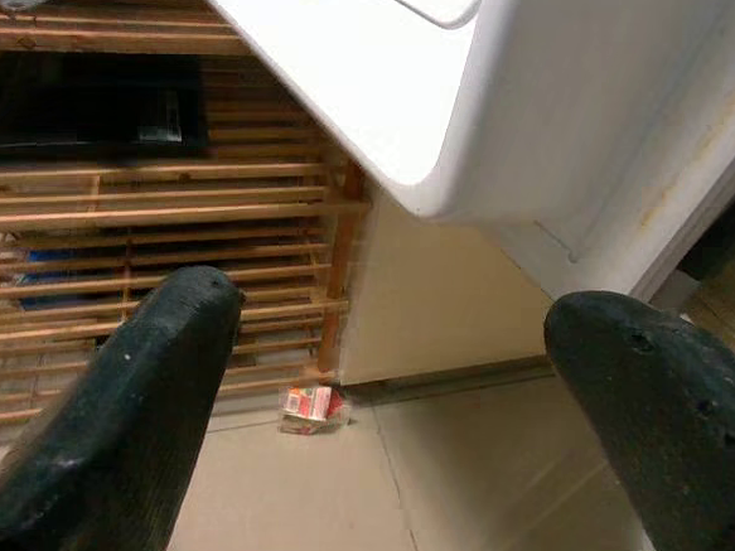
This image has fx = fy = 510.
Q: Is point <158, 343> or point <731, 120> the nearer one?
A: point <158, 343>
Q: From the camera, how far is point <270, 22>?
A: 298 millimetres
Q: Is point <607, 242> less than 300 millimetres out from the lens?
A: yep
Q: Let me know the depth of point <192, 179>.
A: 589 millimetres
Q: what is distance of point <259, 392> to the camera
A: 893 millimetres
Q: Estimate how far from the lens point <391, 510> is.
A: 812 millimetres
